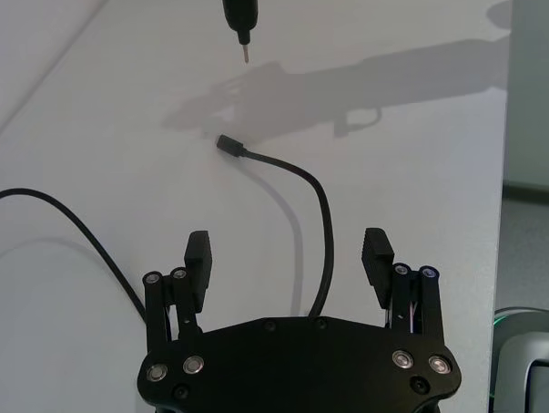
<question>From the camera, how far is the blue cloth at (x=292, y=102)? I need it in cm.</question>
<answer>I can't spot any blue cloth.</answer>
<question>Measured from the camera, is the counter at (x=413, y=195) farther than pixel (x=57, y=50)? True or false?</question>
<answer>False</answer>
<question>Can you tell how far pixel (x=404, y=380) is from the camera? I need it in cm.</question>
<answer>Pixel (x=404, y=380) sits about 9.3cm away.</answer>
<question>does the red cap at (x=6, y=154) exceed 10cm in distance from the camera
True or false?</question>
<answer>No red cap in view, so I can't say.</answer>
